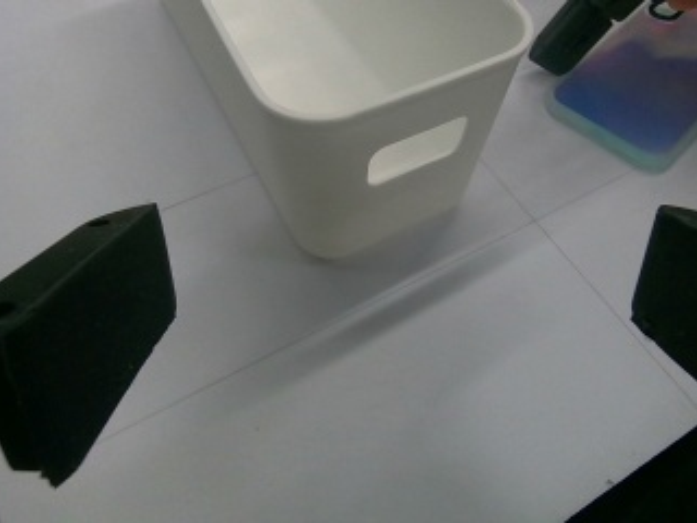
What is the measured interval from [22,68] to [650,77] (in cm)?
37.4

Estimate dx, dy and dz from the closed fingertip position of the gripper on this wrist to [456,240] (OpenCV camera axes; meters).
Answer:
(0.041, -0.005, 0.116)

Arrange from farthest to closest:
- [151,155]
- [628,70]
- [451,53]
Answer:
[628,70]
[151,155]
[451,53]

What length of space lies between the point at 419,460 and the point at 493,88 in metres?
0.137

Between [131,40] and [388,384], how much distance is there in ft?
0.873

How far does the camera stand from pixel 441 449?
0.585ft

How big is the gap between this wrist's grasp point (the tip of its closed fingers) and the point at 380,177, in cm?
7.3

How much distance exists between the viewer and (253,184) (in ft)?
0.799

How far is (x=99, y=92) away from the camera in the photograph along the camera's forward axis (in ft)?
0.913

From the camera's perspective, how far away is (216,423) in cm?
18.5

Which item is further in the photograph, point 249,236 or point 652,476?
point 249,236

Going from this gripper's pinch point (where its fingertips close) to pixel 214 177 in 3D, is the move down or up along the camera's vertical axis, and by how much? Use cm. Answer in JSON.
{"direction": "up", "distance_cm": 3.8}

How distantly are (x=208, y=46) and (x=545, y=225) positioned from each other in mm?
172

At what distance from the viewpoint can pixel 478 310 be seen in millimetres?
206

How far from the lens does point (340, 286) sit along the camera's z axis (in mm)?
214

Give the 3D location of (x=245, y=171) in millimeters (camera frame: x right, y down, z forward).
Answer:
(-53, -47, 248)

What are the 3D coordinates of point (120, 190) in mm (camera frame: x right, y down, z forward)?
(-114, -36, 243)

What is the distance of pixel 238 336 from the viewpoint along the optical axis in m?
0.203

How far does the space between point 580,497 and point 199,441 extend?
144 millimetres

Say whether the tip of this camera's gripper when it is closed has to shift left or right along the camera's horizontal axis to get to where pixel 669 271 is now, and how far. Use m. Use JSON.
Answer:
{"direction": "right", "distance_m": 0.046}

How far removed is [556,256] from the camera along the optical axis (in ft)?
0.717

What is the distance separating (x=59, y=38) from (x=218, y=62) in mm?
187

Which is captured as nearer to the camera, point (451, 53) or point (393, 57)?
point (451, 53)

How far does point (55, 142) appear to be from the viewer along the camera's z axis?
26.0 centimetres

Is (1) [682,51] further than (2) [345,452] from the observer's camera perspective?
Yes

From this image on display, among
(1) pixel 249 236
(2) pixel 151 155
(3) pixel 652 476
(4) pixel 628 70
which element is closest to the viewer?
(3) pixel 652 476

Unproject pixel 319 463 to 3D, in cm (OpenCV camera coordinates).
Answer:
(-1.1, 7.5, 17.7)
